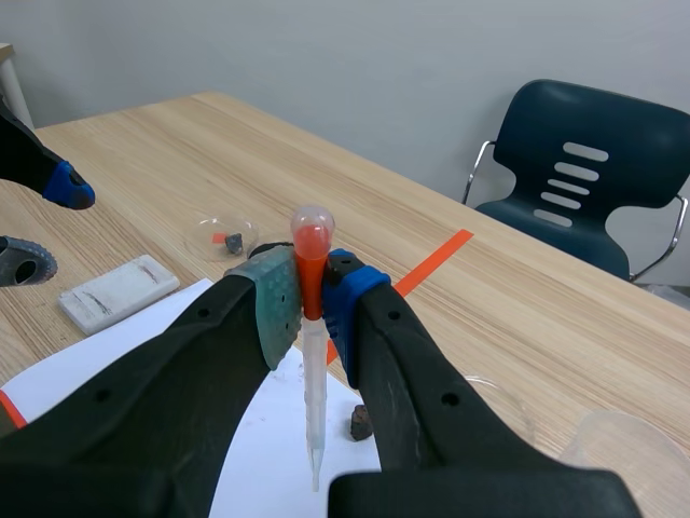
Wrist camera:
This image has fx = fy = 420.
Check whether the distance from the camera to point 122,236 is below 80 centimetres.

yes

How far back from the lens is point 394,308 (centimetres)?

9.2 centimetres

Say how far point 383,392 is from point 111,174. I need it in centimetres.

68.6 centimetres

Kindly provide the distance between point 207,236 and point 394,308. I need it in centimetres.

49.5 centimetres

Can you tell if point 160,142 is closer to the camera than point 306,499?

no

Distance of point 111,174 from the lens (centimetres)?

63.7 centimetres

